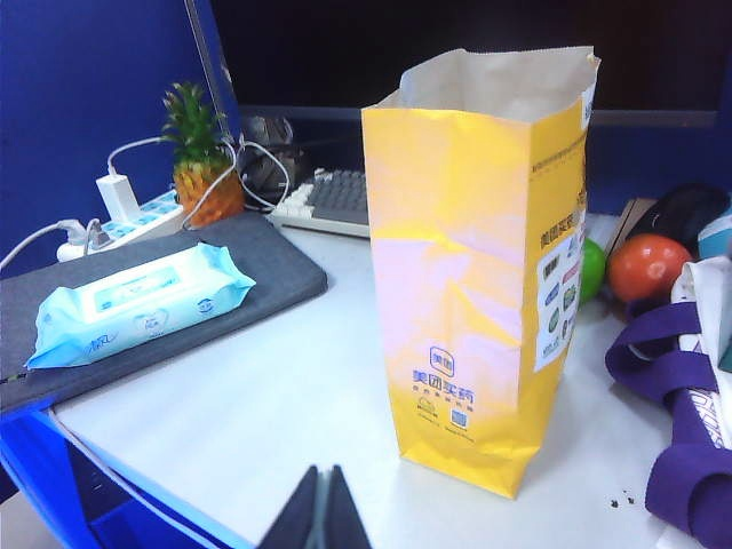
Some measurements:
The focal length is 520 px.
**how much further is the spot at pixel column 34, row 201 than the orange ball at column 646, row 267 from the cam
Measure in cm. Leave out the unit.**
28

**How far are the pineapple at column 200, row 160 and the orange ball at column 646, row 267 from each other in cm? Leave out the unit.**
62

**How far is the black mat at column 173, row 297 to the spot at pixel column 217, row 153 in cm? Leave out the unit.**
32

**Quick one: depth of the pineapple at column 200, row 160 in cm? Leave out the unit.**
79

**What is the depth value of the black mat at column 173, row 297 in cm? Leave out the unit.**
56

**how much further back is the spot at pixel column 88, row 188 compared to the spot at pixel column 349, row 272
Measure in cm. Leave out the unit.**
15

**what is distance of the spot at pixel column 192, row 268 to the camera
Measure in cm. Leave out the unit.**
61

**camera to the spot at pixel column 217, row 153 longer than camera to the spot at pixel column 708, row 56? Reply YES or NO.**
YES

